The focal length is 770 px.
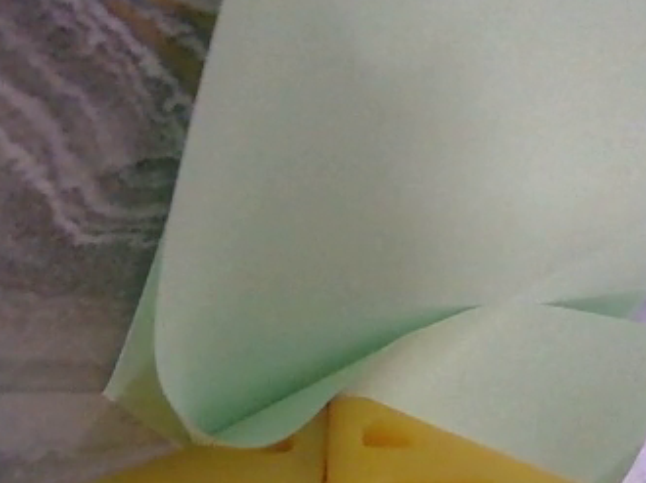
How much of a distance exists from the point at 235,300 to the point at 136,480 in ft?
0.064

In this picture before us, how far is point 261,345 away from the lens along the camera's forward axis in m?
0.075

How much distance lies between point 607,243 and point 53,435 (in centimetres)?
7.9

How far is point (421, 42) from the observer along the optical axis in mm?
61

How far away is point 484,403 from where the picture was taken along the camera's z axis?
0.117 metres

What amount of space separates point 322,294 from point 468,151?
0.020 m

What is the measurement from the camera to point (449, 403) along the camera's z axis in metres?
0.112

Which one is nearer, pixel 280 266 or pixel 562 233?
pixel 280 266

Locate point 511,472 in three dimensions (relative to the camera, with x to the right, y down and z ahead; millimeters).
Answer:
(17, 21, 73)

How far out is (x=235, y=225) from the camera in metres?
0.062

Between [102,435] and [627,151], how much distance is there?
0.227 ft

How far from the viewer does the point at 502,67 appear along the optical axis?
0.228 ft

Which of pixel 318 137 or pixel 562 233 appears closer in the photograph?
pixel 318 137

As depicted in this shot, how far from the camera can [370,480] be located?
72 mm

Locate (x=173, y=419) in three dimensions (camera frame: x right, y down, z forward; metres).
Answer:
(-0.014, 0.017, 0.075)

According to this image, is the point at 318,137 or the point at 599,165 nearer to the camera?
the point at 318,137

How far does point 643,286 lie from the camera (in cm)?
12.9

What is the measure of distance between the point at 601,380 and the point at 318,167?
8.4 cm

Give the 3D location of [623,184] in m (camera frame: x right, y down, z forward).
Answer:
(0.040, -0.008, 0.102)

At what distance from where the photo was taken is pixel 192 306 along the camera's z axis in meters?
0.065
